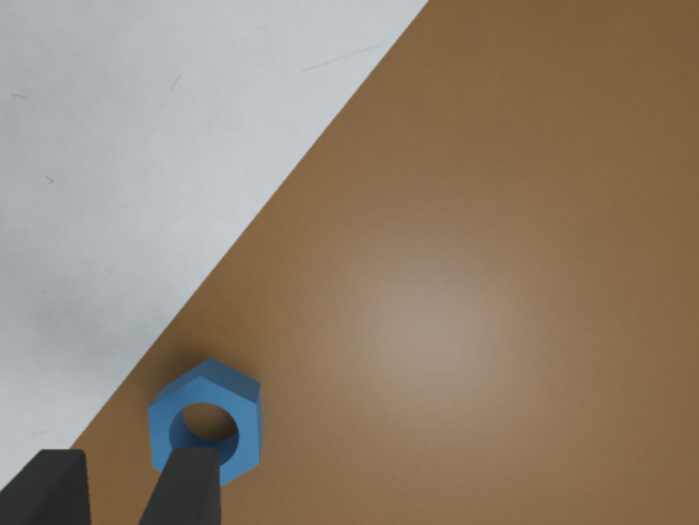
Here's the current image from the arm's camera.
Would the gripper have to move left or right to meet the nut at (219, 391)? Use a full sentence. -> In the photo, the nut at (219, 391) is found to the right of the gripper.
Side of the spot at pixel (555, 296) with respect to the end effector: left or right? Use a full sentence. -> In the photo, the spot at pixel (555, 296) is found to the right of the gripper.
what in-plane offset gets the end effector aligned with the spot at pixel (600, 121) in the wrist cam view
Use a full sentence. -> The end effector points straight at the spot at pixel (600, 121) after shifting 13.2 cm right and 8.7 cm up.
Tell me the sideways distance I'd have to cover to line up with the spot at pixel (529, 12). Use a full sentence. -> In the left-right direction, the spot at pixel (529, 12) is displaced from the claw by 10.8 cm right.
